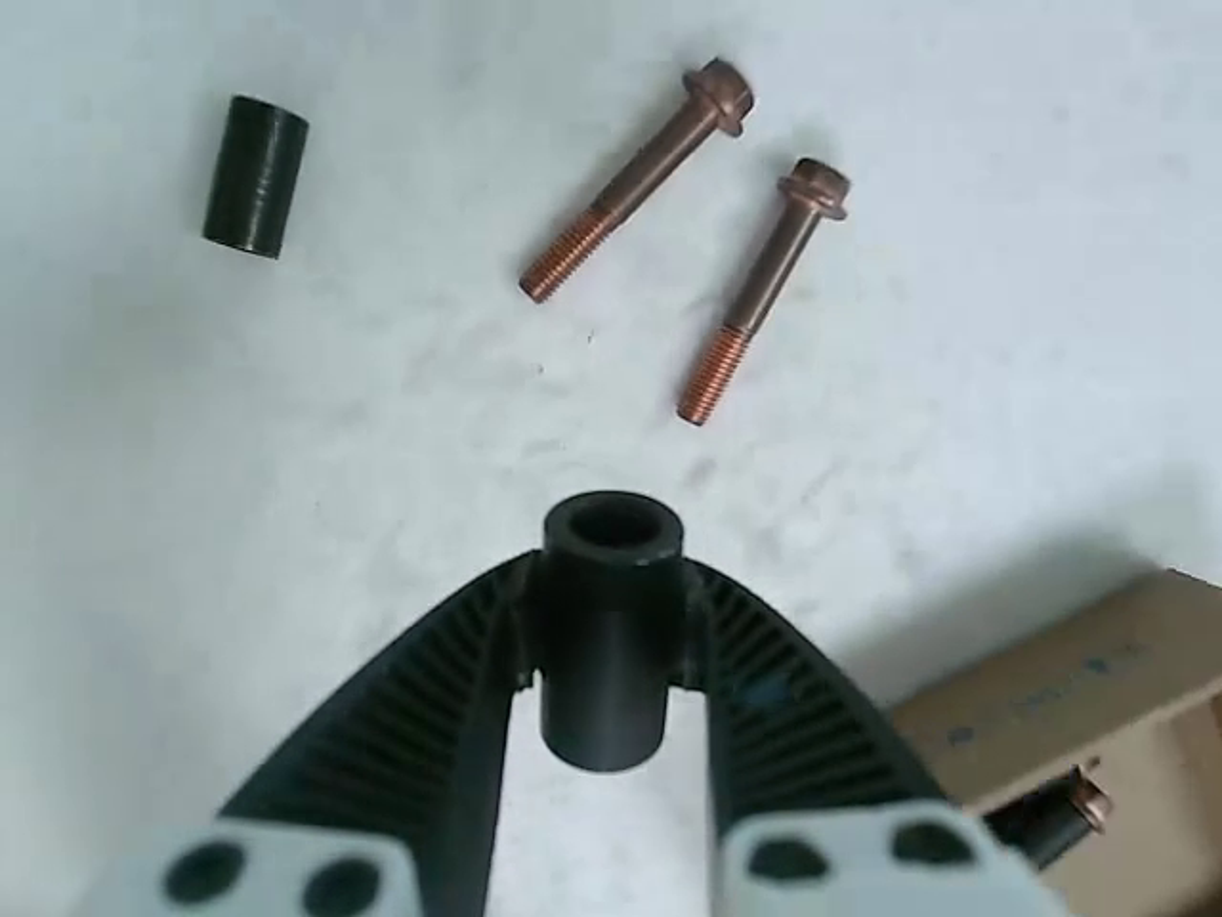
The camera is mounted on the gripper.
What's the physical length of the loose black sleeve at (252, 174)? Spell it out.
Answer:
Three centimetres.
How far does the camera sit from the box? Spell it out.
Answer:
Twenty-four centimetres.
What's the range from the camera to the upright black sleeve at (611, 640)? Spell it out.
Answer:
Twelve centimetres.
